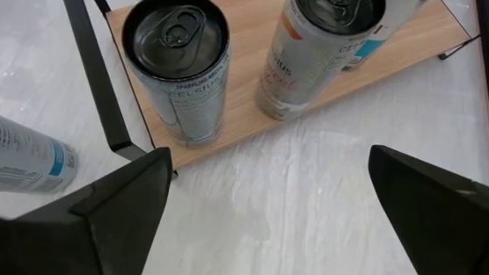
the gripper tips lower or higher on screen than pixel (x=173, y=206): Higher.
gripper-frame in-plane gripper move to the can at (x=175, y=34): 5 centimeters left and 4 centimeters up.
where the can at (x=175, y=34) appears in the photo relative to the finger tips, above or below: Above.
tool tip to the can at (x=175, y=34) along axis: 6 centimeters.
